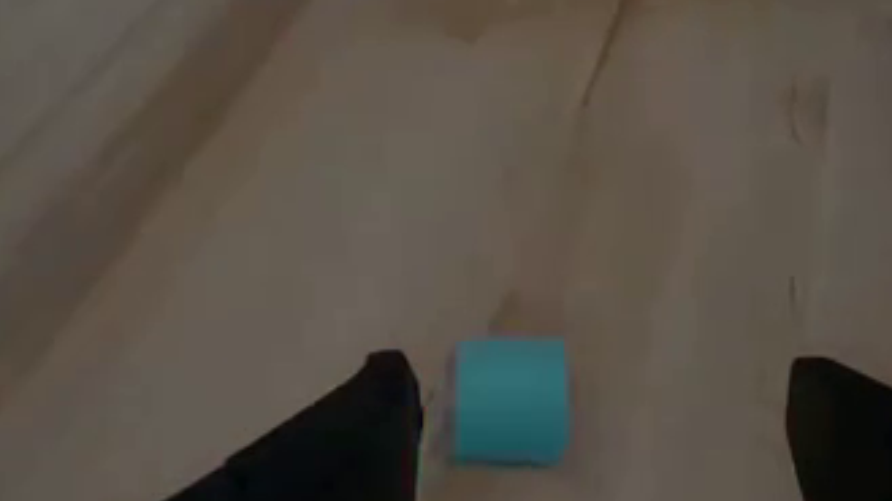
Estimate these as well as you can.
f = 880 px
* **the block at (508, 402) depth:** 22.9 cm
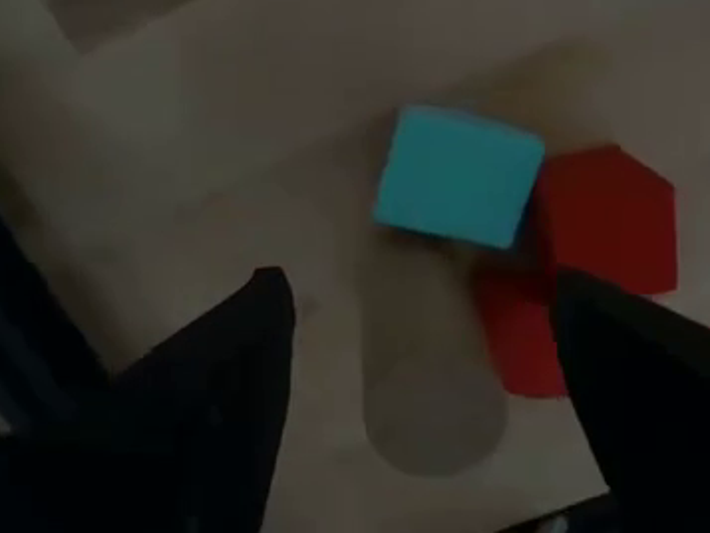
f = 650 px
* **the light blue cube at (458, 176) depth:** 15.6 cm
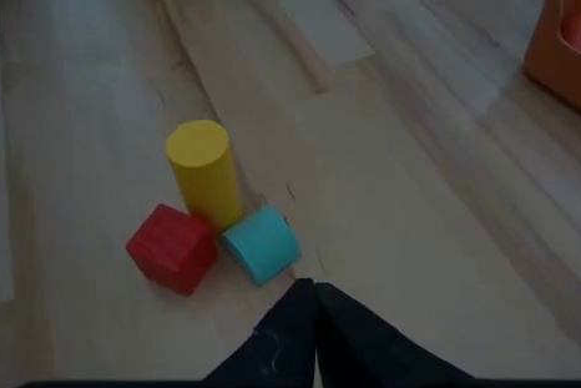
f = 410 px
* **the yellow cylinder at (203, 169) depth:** 18.1 cm
